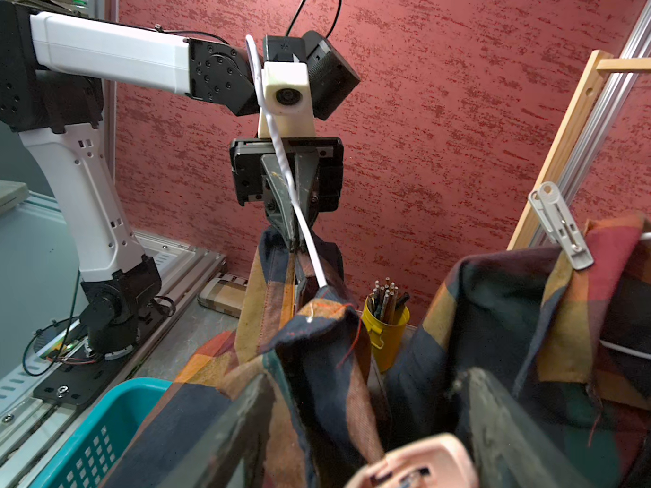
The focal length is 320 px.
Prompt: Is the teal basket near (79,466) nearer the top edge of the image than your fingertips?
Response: No.

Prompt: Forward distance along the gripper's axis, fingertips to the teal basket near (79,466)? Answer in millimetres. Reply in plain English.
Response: Along where the gripper points, the separation between its tips and the teal basket near (79,466) is 110 mm.

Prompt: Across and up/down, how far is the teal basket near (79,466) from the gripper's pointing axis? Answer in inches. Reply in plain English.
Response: To line the gripper up with the teal basket near (79,466) in its own frame, it should move 11.2 in to the left and 10.3 in down.

